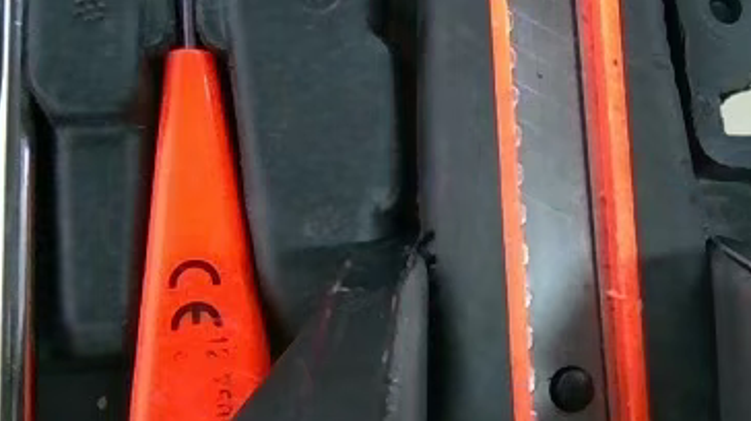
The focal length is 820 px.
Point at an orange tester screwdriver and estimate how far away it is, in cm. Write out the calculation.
Pixel: (201, 353)
Edge pixels: (145, 278), (254, 287)
Size in pixels = sqrt((254 - 145)^2 + (287 - 278)^2) = 109 px
Actual size ≈ 1.2 cm
Distance from the camera = focal length * actual size / size in pixels = 820 * 1.2 / 109 = 9.0 cm
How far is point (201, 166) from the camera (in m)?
0.10
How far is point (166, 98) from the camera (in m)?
0.10
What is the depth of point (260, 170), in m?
0.10
